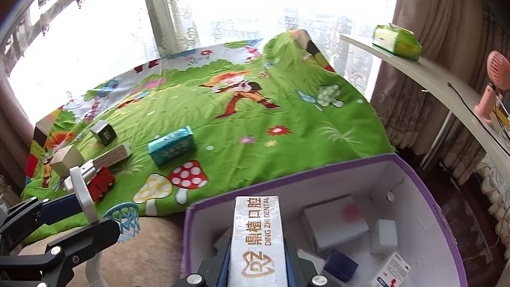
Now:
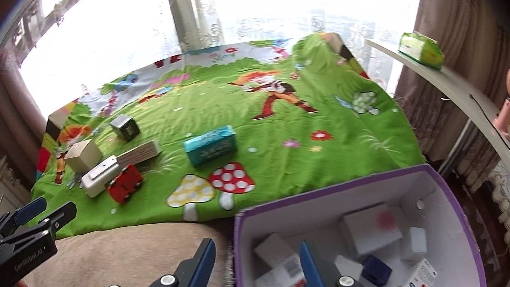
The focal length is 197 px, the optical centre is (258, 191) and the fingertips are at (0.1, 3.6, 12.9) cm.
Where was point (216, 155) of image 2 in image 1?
[176, 154]
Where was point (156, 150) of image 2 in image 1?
[126, 152]
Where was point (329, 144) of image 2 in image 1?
[285, 138]
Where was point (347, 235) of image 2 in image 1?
[308, 229]
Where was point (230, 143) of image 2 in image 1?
[188, 143]
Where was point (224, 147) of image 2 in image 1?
[182, 147]
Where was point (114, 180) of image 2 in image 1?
[89, 182]
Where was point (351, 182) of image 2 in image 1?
[302, 174]
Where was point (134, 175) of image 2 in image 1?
[107, 176]
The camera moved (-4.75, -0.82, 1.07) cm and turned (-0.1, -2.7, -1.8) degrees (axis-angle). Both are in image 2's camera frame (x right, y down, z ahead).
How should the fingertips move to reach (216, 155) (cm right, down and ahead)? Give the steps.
Same point in image 1: (176, 154)
Lens distortion: too large to triangulate
Depth ~ 26.4 cm
Right of the camera ~ -5.8 cm
Down from the camera ~ -4.9 cm
From the fingertips = (right, down, depth) - fingertips = (-5.8, -4.9, 26.4) - (0.1, 3.6, 12.9) = (-5.9, -8.5, 13.5) cm
Between the fingers? no
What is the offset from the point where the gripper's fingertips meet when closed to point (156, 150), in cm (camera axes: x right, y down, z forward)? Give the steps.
Same point in image 1: (126, 152)
Lens distortion: too large to triangulate
Depth ~ 26.7 cm
Right of the camera ~ -15.5 cm
Down from the camera ~ -6.2 cm
From the fingertips = (right, down, depth) - fingertips = (-15.5, -6.2, 26.7) - (0.1, 3.6, 12.9) = (-15.6, -9.8, 13.8) cm
Between the fingers? no
